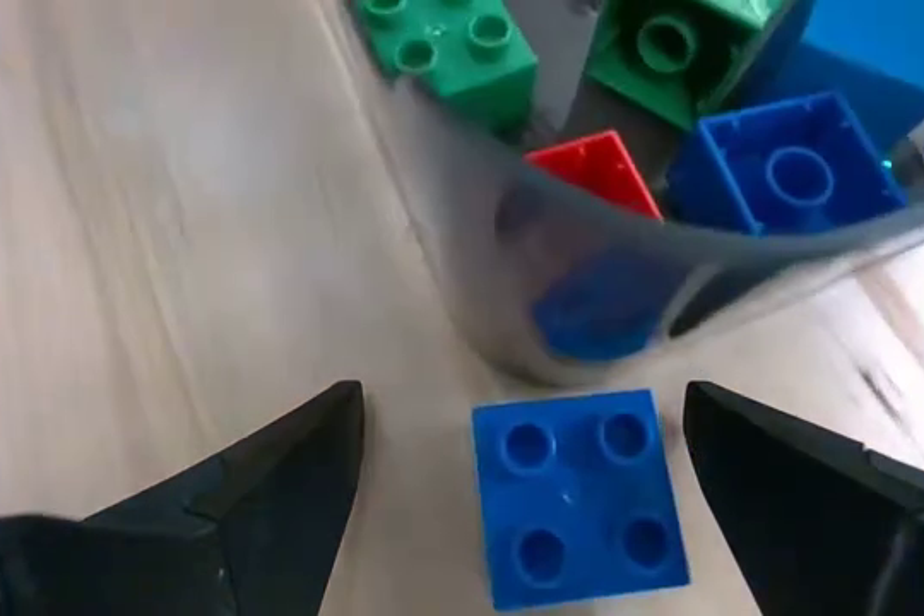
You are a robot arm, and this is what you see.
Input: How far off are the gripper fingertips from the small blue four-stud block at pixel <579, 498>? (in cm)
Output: It measures 2.5 cm.
